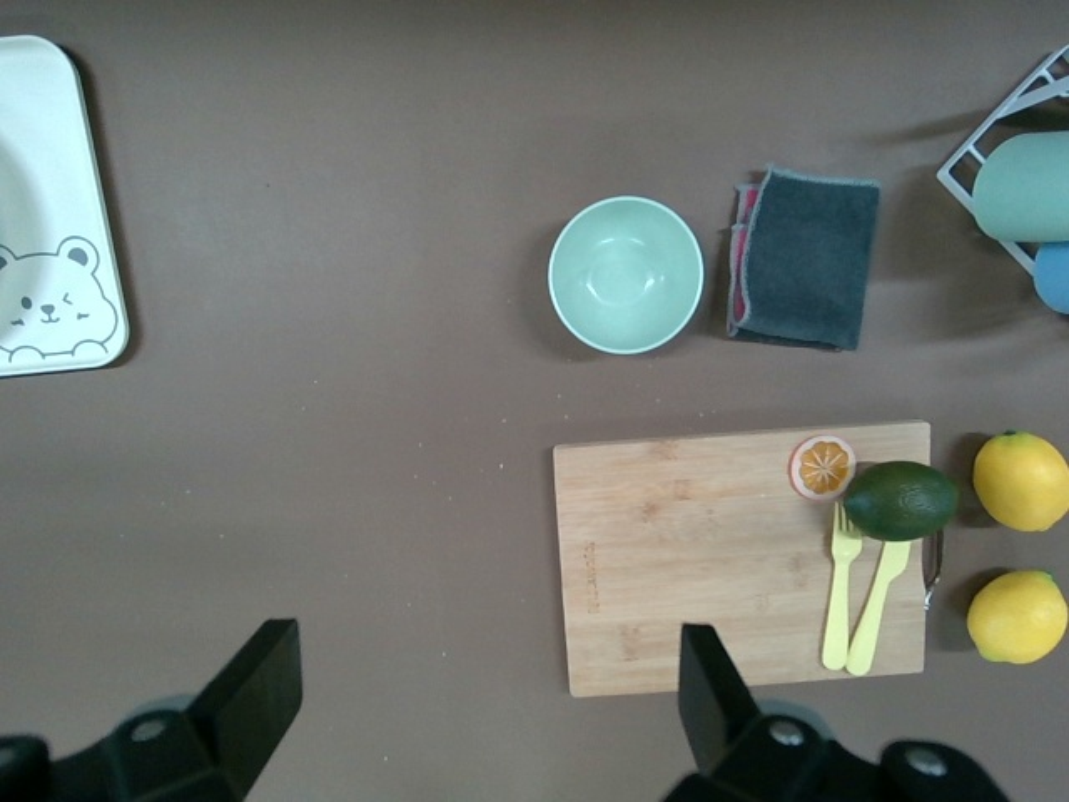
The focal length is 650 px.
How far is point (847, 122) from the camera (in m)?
0.532
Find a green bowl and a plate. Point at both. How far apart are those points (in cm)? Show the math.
Green bowl: at (625, 259), depth ≈ 53.4 cm
Plate: at (60, 293), depth ≈ 55.2 cm
Difference across the image ≈ 48.4 cm
Depth difference = 55.2 - 53.4 = 1.8 cm
Total distance = √(difference across the image² + depth difference²) = √(48.4² + 1.8²) = 48.4 cm
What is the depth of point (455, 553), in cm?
59.1
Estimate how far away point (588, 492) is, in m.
0.567
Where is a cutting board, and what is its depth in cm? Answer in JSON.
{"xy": [680, 530], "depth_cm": 57.1}
